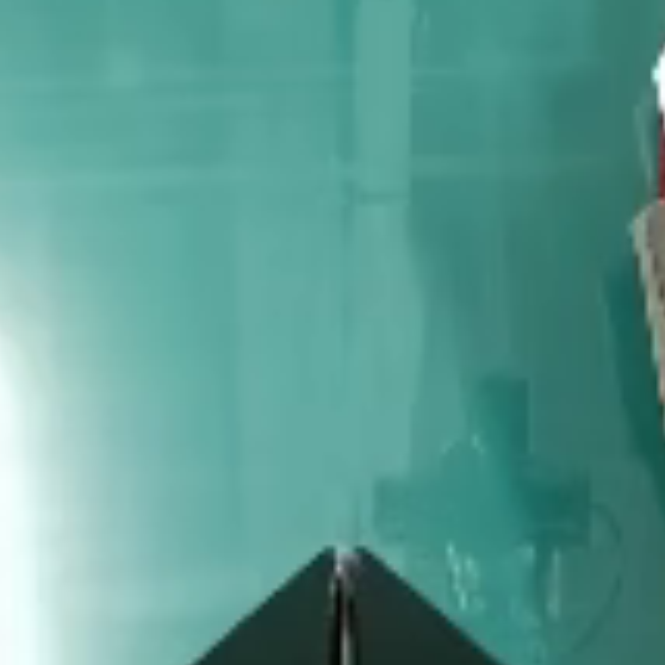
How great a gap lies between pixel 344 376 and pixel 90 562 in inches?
4.17

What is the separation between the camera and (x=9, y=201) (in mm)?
484

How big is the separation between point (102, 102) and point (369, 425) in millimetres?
143

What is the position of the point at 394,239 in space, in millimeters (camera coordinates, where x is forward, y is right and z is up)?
(476, 21, 31)

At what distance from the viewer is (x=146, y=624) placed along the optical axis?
46.9cm

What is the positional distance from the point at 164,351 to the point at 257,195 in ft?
0.200

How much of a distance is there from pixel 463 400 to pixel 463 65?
0.368ft

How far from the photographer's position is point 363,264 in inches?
18.75

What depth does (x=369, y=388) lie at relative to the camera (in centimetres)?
47.2

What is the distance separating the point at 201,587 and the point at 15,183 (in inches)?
5.95

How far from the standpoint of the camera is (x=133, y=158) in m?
0.483

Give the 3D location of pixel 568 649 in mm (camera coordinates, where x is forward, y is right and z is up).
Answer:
(461, 76, -103)

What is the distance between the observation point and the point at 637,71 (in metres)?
0.478

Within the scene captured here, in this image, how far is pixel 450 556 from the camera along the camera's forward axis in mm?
466

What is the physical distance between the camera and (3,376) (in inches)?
18.86

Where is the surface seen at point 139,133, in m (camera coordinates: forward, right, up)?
(0.484, -0.065, 0.068)

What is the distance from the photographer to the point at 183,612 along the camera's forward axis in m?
0.468
